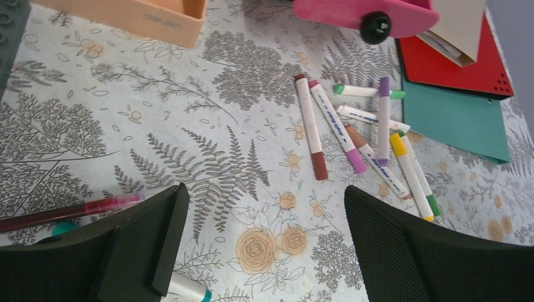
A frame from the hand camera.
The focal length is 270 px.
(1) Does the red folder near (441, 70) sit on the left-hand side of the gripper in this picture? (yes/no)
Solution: no
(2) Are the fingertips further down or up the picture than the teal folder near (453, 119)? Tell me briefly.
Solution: The fingertips are further down in the picture.
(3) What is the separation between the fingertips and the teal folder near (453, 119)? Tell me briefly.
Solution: From the end effector fingertips to the teal folder near (453, 119) it is 41.7 cm.
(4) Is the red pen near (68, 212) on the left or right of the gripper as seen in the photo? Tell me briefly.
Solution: Relative to the end effector, the red pen near (68, 212) falls on the left.
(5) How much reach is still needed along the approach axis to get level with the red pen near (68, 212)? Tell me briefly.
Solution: The axial distance from the jaws to the red pen near (68, 212) is 0.7 cm.
